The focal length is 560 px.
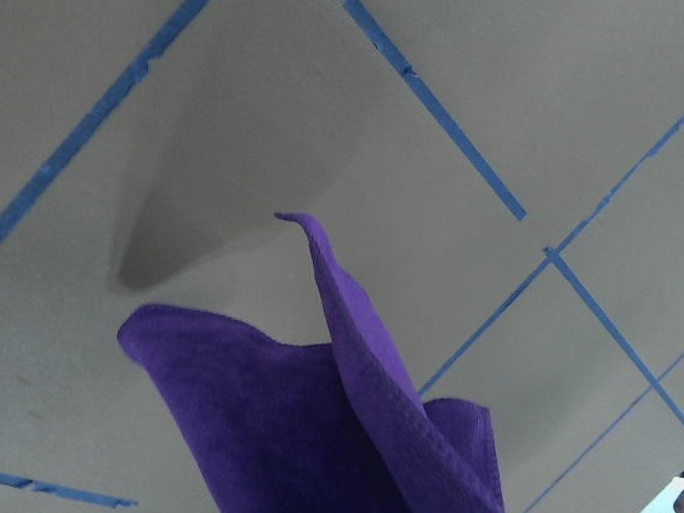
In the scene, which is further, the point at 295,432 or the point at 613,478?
the point at 613,478

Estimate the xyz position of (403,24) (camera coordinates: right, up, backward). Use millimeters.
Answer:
(39, 148, -358)

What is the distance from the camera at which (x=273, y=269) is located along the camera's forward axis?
0.411 metres

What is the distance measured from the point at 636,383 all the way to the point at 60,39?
791 millimetres

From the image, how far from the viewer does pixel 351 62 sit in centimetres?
35.5

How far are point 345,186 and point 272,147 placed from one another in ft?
0.211

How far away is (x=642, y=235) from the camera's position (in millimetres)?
598

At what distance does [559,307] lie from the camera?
59.7 cm

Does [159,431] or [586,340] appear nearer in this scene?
[159,431]

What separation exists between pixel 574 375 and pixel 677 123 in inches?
12.46

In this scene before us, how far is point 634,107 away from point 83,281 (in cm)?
46.5

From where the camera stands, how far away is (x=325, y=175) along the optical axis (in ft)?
1.278

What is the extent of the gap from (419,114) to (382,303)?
16.3 cm

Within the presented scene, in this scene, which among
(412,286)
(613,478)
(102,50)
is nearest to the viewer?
(102,50)

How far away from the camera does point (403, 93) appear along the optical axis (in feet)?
1.257

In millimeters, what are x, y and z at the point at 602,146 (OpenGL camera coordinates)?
(233, 99, -498)

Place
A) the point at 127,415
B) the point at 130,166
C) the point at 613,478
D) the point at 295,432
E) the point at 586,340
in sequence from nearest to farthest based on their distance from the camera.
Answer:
the point at 295,432, the point at 130,166, the point at 127,415, the point at 586,340, the point at 613,478

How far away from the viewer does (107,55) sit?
296 millimetres

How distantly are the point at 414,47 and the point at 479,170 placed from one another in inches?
4.82

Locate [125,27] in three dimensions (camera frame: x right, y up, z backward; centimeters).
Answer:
(-11.2, 11.9, -29.3)

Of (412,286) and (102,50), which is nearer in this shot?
(102,50)

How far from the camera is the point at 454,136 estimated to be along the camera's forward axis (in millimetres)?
421

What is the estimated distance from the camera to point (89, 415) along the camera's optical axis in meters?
0.405
